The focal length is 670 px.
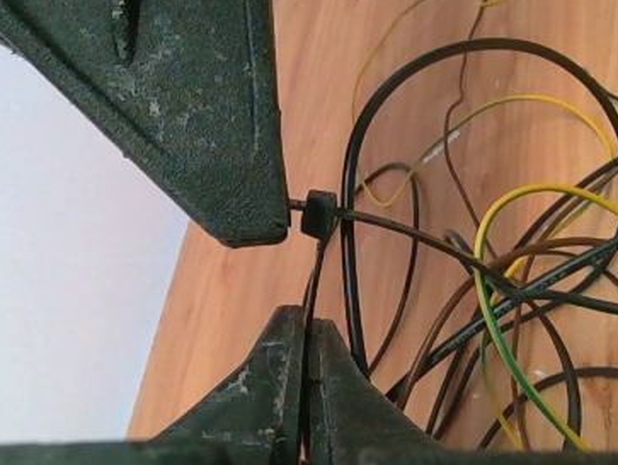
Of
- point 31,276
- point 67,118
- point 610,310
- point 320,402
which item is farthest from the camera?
point 67,118

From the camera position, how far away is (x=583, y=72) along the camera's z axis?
26.1 cm

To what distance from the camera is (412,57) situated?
0.397m

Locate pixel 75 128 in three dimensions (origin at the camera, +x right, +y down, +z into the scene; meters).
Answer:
(-0.244, -0.108, 0.695)

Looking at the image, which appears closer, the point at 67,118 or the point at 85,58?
the point at 85,58

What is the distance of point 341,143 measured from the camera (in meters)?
0.438

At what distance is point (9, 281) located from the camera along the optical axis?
2.025 ft

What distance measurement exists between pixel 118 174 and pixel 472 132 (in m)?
0.481

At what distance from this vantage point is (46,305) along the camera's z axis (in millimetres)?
628

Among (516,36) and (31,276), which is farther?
(31,276)

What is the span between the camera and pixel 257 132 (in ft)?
0.348

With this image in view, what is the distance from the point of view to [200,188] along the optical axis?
0.105m

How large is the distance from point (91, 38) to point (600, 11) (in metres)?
0.228

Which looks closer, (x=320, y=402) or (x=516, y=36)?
(x=320, y=402)

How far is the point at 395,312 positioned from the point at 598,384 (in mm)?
119

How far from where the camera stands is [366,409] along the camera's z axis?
0.297 feet

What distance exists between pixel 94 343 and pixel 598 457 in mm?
652

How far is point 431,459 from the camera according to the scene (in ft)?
0.110

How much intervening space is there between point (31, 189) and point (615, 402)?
59.4 centimetres

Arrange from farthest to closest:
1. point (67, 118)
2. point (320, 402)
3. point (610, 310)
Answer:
point (67, 118)
point (610, 310)
point (320, 402)

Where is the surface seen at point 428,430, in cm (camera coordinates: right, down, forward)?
(4.6, 7.7, 25.7)

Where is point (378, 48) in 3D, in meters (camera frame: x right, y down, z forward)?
(0.046, -0.122, 0.445)

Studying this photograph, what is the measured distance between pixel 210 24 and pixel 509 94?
0.220m
